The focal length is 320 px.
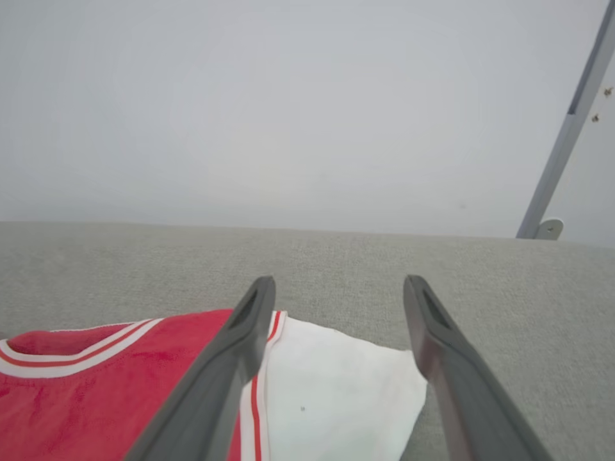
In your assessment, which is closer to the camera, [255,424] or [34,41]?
[255,424]

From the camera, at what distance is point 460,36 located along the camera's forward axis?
0.360m

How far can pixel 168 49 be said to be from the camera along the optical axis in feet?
1.342

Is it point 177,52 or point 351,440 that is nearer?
point 351,440

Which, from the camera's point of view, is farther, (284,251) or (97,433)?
(284,251)

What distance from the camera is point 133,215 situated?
587 millimetres

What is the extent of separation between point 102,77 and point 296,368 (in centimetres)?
45.5

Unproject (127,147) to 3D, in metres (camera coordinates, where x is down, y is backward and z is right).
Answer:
(-0.127, -0.505, -0.274)

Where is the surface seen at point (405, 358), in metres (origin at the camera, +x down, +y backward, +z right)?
(0.098, -0.239, 0.075)

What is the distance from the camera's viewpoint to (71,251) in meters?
0.390

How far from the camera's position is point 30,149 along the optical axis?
52.9 centimetres

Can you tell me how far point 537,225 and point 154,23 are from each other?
0.646 metres

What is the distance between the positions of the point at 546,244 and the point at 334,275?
0.256 meters

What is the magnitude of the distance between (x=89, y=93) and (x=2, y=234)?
0.222 m

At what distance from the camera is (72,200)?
58.4 centimetres

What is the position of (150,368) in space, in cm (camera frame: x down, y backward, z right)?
(9.7, -23.1, -11.0)

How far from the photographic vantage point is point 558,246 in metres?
0.348

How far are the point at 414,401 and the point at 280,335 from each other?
11.2cm

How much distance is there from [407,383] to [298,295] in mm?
120

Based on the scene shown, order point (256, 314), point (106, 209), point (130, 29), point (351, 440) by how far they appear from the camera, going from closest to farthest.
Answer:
point (256, 314) → point (351, 440) → point (130, 29) → point (106, 209)

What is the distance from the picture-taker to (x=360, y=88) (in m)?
0.411

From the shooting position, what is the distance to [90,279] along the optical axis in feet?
1.120

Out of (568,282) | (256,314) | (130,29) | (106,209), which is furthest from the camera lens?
(106,209)
